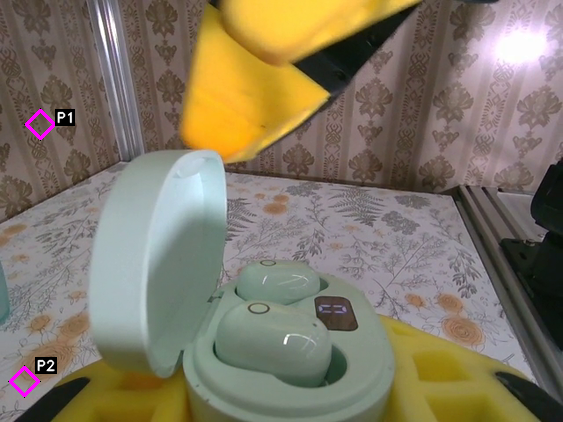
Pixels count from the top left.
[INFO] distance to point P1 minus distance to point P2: 29.8 centimetres
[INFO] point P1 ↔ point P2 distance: 46.7 centimetres
